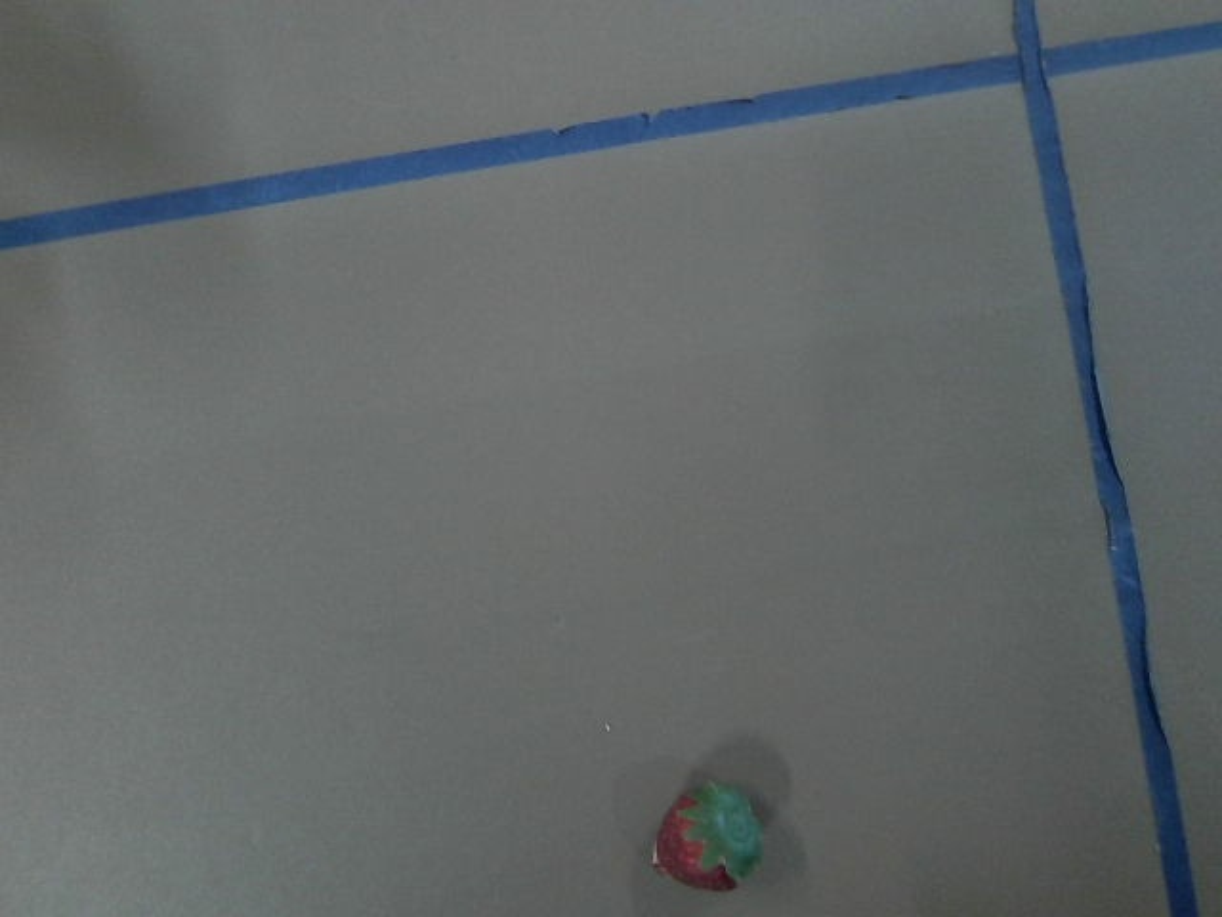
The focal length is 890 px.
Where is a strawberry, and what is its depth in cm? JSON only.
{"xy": [707, 849], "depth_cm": 26.8}
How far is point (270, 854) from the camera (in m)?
0.290
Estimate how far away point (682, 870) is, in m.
0.272
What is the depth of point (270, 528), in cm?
29.2
